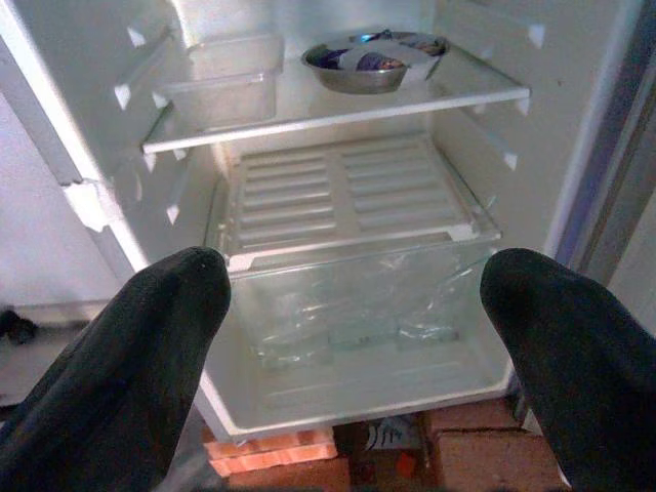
Give the depth of the spot at pixel (249, 23) relative to the camera. In centimeters, please. Just the number.

54.3

So how far away from us is the spot at pixel (431, 399) in this picture? In centimeters, please. Just the number.

59.3

depth from camera for the spot at pixel (176, 292)
In centimeters, please. Just the number.

7.5

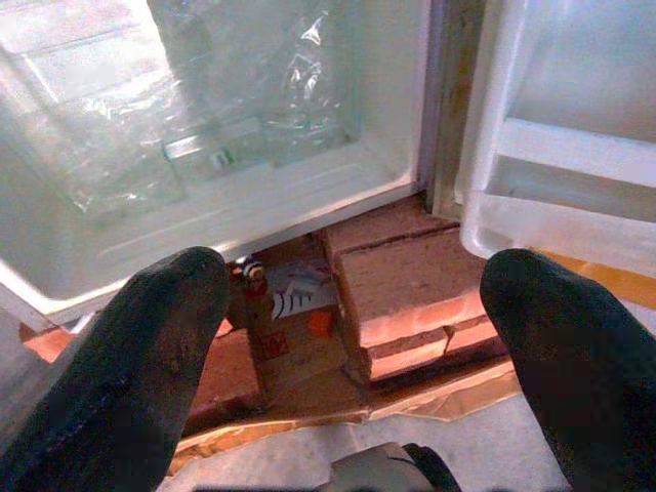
Give the depth of the spot at pixel (366, 344) relative to the camera. In centimeters, please. Just the number.

43.9

So how far away from us is the spot at pixel (527, 233) in this picture? In centimeters, please. Just the number.

29.5

depth from camera for the spot at pixel (260, 476)
In centimeters, please. Just the number.

50.9

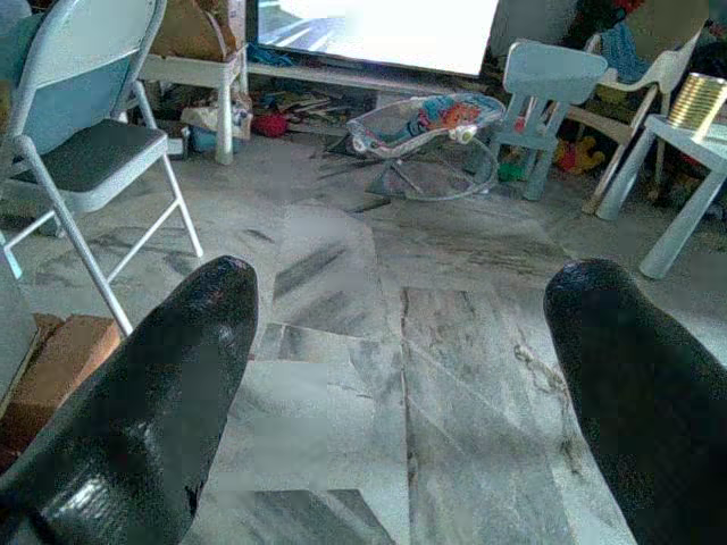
Give the depth of the spot at pixel (220, 380) relative to the camera. In centimeters, please. Just the number.

8.0

So how far away from us is the spot at pixel (294, 358) in this picture? In centimeters, please. Just the number.

110.6

depth from camera for the spot at pixel (133, 174)
In centimeters, please. Just the number.

99.2

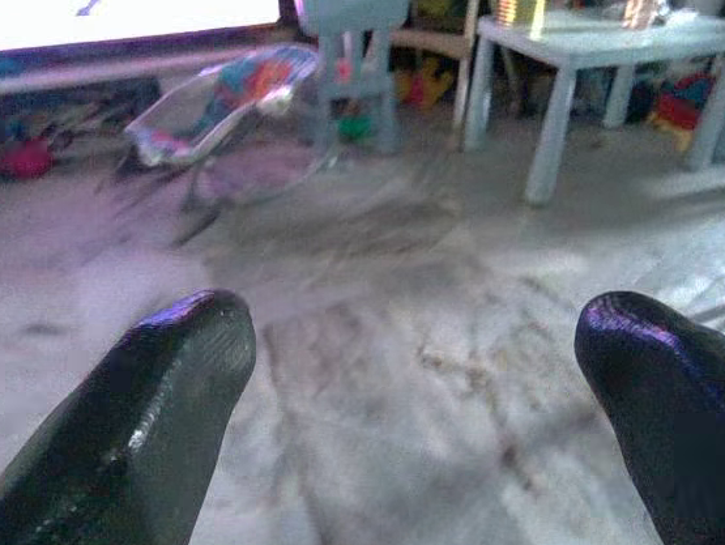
Give the depth of the spot at pixel (332, 536) relative to the camera. In centimeters, please. Just the number.

84.4

So how far away from us is the spot at pixel (435, 472) in this picture? In centimeters, please. Just the number.

92.2

depth from camera for the spot at pixel (636, 331)
In centimeters, please. Just the number.

8.5

